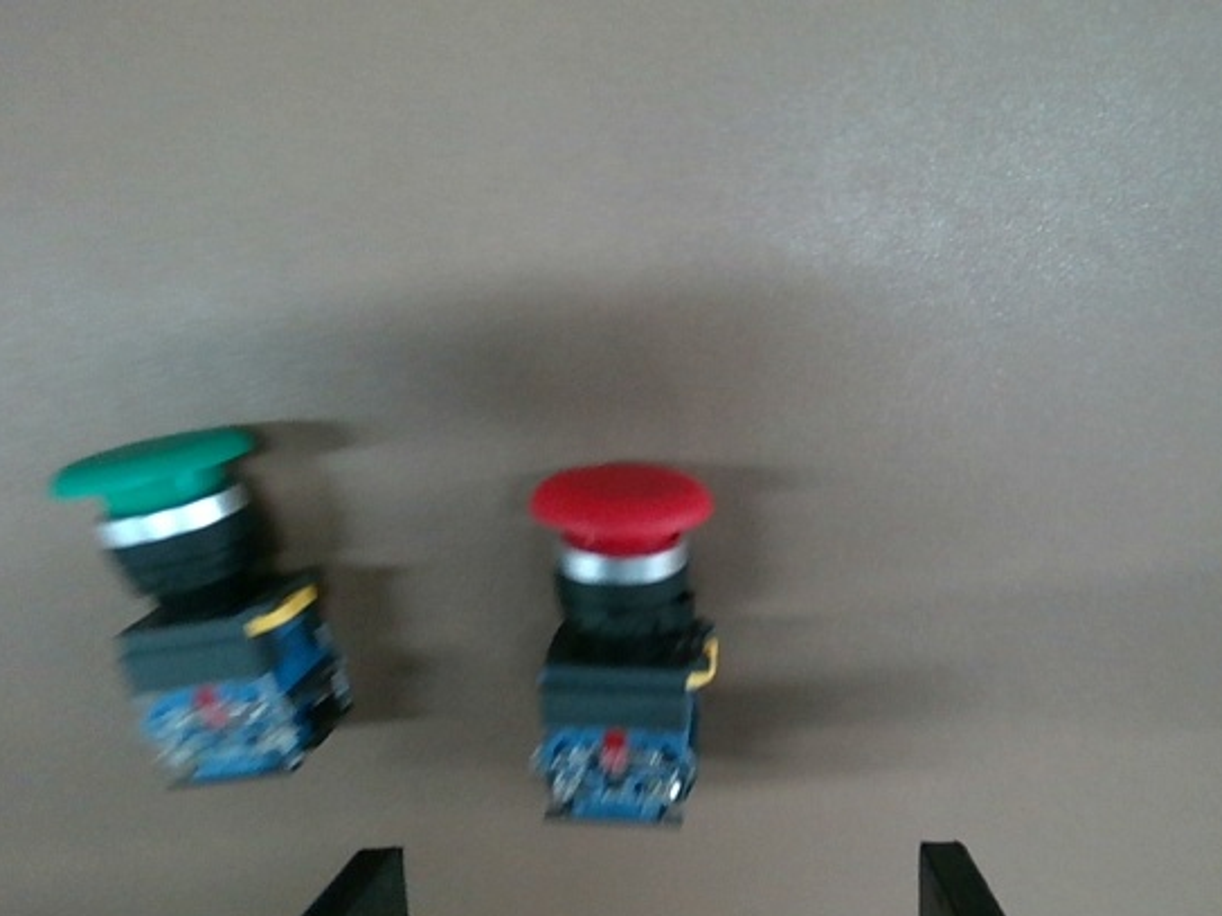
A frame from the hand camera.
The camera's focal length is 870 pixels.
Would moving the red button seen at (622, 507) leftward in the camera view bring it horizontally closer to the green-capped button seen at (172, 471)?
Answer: yes
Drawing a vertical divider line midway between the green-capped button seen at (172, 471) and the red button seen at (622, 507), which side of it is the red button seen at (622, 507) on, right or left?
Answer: right
